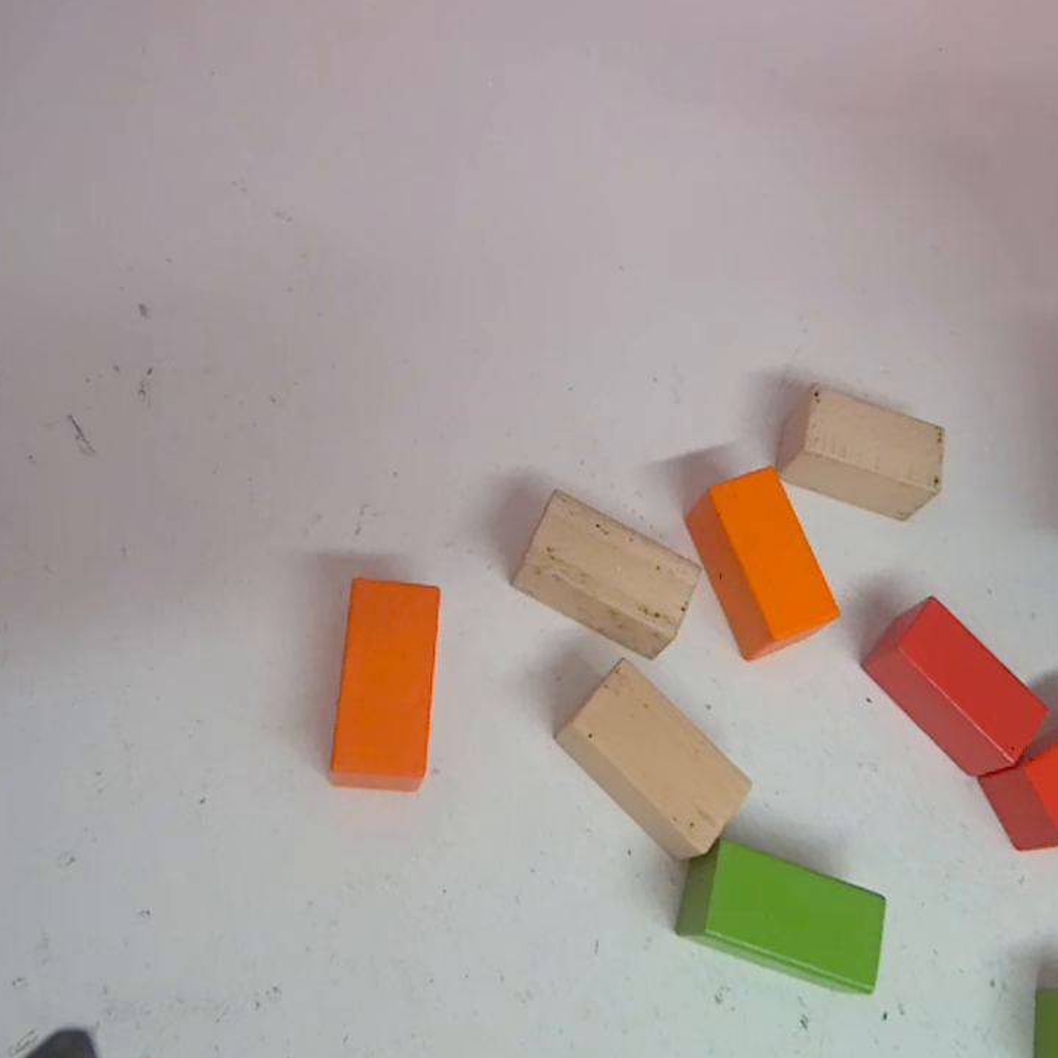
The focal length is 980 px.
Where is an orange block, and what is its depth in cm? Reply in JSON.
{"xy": [745, 523], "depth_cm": 36.8}
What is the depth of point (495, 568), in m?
0.366
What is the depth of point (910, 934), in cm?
35.1
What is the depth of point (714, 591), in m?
0.381
